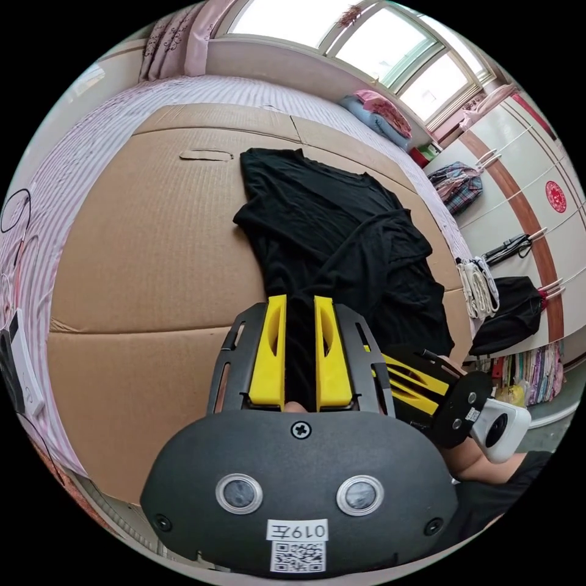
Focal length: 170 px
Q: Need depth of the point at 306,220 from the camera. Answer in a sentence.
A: It's 14.9in away.
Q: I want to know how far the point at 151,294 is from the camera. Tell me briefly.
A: 8.6in from the camera.
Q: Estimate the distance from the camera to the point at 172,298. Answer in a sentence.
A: I'd say 9.1in.
